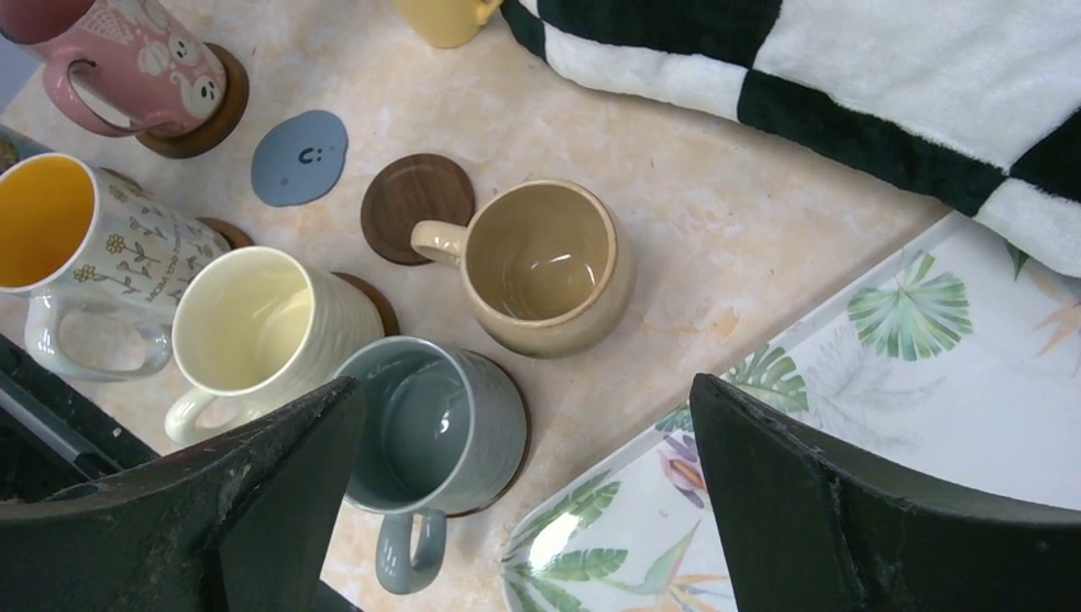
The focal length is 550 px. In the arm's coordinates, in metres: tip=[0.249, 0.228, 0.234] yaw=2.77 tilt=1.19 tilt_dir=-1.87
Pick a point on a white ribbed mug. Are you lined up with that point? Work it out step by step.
White ribbed mug: at (275, 319)
Spot straight below the gripper: (589, 445)
Offset right in the picture ~ -0.220 m
Offset up in the picture ~ 0.087 m
Picture right, in the arm's axes = (cos(yaw), sin(yaw)) = (cos(2.77), sin(2.77)) = (-0.932, 0.363)
Picture up, in the arm's axes = (-sin(yaw), cos(yaw)) = (-0.363, -0.932)
Move = offset right * picture right + offset up * picture up = -0.220 * (-0.932, 0.363) + 0.087 * (-0.363, -0.932) = (0.173, -0.161) m
New position = tip + move = (0.249, 0.228) + (0.173, -0.161) = (0.422, 0.067) m
Distance to move = sqrt(0.173**2 + (-0.161)**2) = 0.236 m
Lined up (within 0.02 m)? 0.236 >= 0.02, so no
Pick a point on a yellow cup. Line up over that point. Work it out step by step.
Yellow cup: at (440, 26)
Spot straight below the gripper: (589, 445)
Offset right in the picture ~ -0.104 m
Offset up in the picture ~ 0.313 m
Picture right, in the arm's axes = (cos(yaw), sin(yaw)) = (cos(2.77), sin(2.77)) = (-0.932, 0.363)
Picture up, in the arm's axes = (-sin(yaw), cos(yaw)) = (-0.363, -0.932)
Move = offset right * picture right + offset up * picture up = -0.104 * (-0.932, 0.363) + 0.313 * (-0.363, -0.932) = (-0.017, -0.329) m
New position = tip + move = (0.249, 0.228) + (-0.017, -0.329) = (0.232, -0.101) m
Distance to move = sqrt((-0.017)**2 + (-0.329)**2) = 0.329 m
Lined up already (within 0.02 m)? 0.329 >= 0.02, so no
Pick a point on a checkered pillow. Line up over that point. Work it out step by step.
Checkered pillow: at (924, 88)
Spot straight below the gripper: (589, 445)
Offset right in the picture ~ 0.183 m
Offset up in the picture ~ 0.166 m
Picture right, in the arm's axes = (cos(yaw), sin(yaw)) = (cos(2.77), sin(2.77)) = (-0.932, 0.363)
Picture up, in the arm's axes = (-sin(yaw), cos(yaw)) = (-0.363, -0.932)
Move = offset right * picture right + offset up * picture up = 0.183 * (-0.932, 0.363) + 0.166 * (-0.363, -0.932) = (-0.231, -0.088) m
New position = tip + move = (0.249, 0.228) + (-0.231, -0.088) = (0.018, 0.140) m
Distance to move = sqrt((-0.231)**2 + (-0.088)**2) = 0.247 m
Lined up already (within 0.02 m)? 0.247 >= 0.02, so no
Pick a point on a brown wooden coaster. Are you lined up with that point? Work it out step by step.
Brown wooden coaster: at (418, 191)
Spot straight below the gripper: (589, 445)
Offset right in the picture ~ -0.123 m
Offset up in the picture ~ 0.186 m
Picture right, in the arm's axes = (cos(yaw), sin(yaw)) = (cos(2.77), sin(2.77)) = (-0.932, 0.363)
Picture up, in the arm's axes = (-sin(yaw), cos(yaw)) = (-0.363, -0.932)
Move = offset right * picture right + offset up * picture up = -0.123 * (-0.932, 0.363) + 0.186 * (-0.363, -0.932) = (0.047, -0.218) m
New position = tip + move = (0.249, 0.228) + (0.047, -0.218) = (0.296, 0.010) m
Distance to move = sqrt(0.047**2 + (-0.218)**2) = 0.223 m
Lined up (within 0.02 m)? 0.223 >= 0.02, so no
